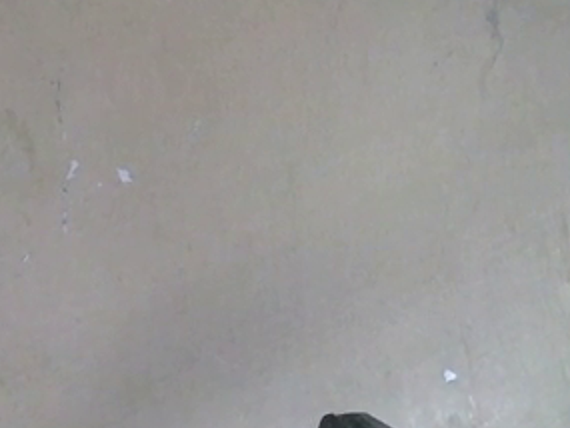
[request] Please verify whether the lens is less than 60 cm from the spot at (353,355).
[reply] yes
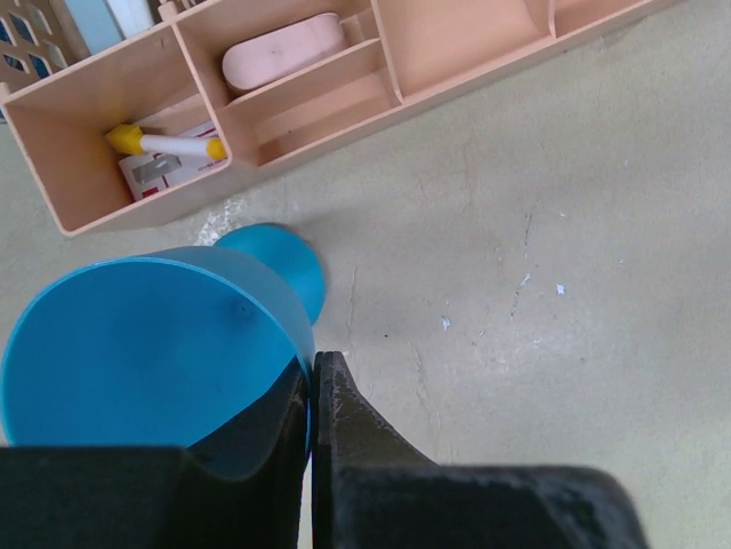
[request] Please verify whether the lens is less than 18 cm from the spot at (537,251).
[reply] no
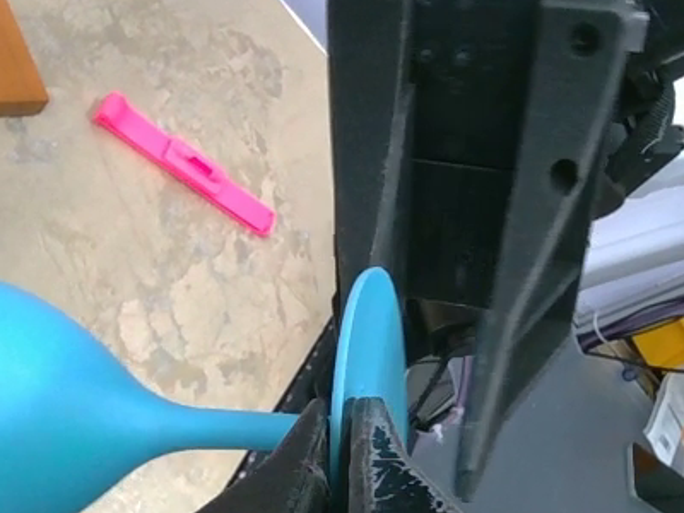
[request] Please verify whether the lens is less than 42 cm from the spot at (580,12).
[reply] yes
